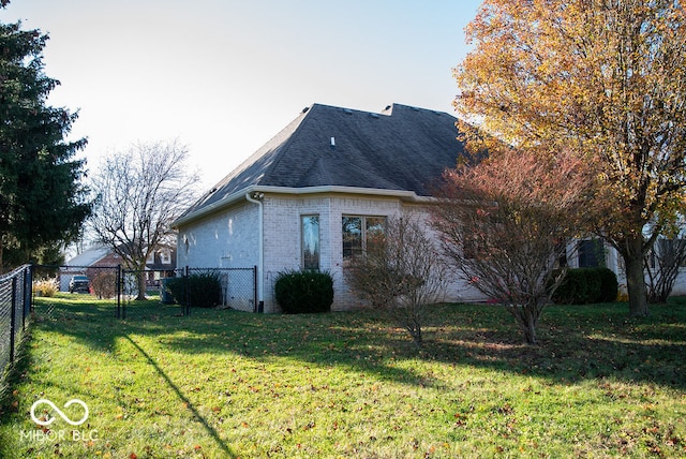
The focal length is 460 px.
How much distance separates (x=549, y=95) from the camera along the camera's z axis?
9.52 metres

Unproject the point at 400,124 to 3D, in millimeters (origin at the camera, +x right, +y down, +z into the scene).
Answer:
(2312, -4213, 18656)

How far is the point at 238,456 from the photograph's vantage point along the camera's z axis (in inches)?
135

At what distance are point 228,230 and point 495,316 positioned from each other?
8.82 metres

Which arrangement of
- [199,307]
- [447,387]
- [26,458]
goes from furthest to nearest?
1. [199,307]
2. [447,387]
3. [26,458]

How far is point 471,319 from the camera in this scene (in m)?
9.90

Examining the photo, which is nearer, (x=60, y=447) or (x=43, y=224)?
(x=60, y=447)

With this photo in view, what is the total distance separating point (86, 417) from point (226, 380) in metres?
1.56

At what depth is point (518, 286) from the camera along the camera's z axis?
22.5 feet

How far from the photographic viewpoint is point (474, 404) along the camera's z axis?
15.0 ft

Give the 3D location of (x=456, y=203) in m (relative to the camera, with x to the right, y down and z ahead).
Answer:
(1.76, -0.41, 7.19)

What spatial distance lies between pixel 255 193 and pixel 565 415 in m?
9.54

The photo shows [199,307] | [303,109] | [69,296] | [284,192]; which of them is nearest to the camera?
[284,192]

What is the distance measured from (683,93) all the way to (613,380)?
6179 mm

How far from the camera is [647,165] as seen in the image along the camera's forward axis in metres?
9.23

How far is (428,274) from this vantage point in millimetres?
7195

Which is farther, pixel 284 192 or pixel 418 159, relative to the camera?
pixel 418 159

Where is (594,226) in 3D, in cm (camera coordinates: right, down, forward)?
(452, -5, 833)

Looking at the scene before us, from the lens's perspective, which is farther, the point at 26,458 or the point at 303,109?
the point at 303,109

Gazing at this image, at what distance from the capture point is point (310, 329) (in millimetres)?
8859

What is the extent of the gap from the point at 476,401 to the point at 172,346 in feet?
15.6

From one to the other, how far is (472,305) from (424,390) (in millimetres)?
8424

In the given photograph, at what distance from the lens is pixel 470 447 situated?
11.9 feet
